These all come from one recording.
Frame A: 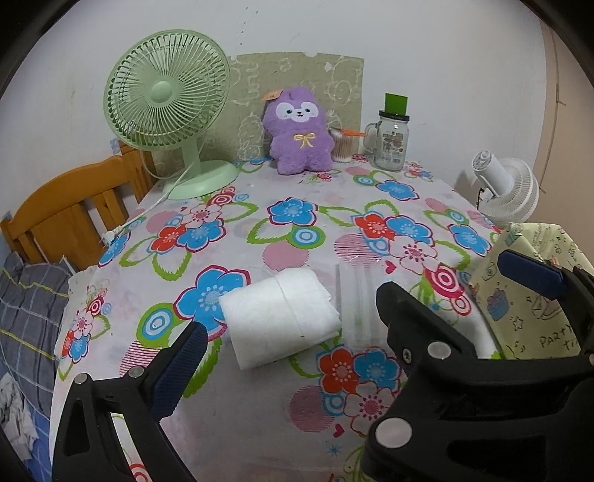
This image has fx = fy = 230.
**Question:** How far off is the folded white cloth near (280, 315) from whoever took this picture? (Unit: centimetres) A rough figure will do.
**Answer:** About 18cm.

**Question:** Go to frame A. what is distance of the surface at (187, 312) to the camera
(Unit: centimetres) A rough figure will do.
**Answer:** About 21cm.

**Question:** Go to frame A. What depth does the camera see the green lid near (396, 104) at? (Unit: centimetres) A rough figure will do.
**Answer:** About 38cm.

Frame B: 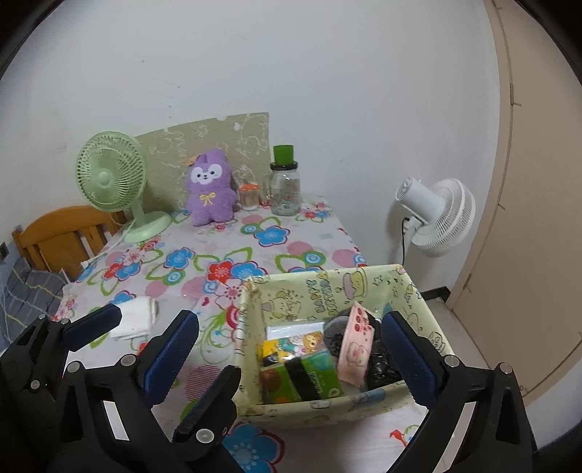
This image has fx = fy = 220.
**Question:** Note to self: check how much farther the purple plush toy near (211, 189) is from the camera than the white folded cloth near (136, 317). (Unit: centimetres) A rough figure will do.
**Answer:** About 27cm.

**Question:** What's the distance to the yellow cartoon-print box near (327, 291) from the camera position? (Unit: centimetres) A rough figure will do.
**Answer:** About 27cm.

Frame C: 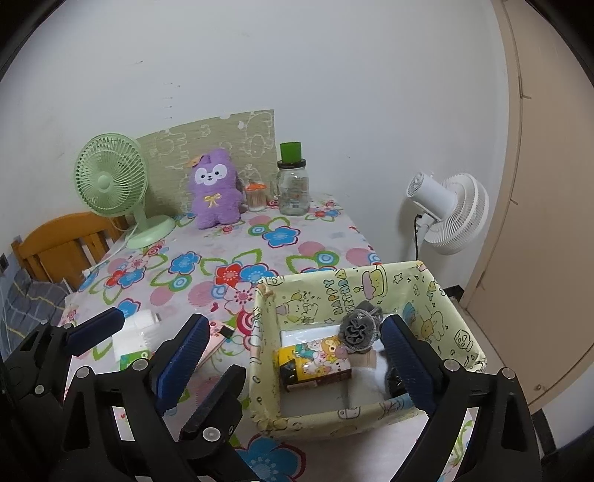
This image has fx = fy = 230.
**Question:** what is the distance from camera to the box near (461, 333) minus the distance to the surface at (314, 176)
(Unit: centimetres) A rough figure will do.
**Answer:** About -53cm.

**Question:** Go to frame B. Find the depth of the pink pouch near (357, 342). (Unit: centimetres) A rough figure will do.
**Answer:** About 22cm.

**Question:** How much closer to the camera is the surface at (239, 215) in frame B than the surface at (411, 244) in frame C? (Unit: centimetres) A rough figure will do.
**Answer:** 27cm.

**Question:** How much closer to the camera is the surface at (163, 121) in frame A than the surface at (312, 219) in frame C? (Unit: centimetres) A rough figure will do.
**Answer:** 32cm.

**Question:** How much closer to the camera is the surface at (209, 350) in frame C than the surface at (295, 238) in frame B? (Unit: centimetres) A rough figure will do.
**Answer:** 24cm.

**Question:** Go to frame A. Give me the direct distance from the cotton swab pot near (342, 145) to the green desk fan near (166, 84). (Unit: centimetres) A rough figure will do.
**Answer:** About 40cm.

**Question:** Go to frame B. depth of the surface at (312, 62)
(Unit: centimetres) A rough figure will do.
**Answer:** About 50cm.

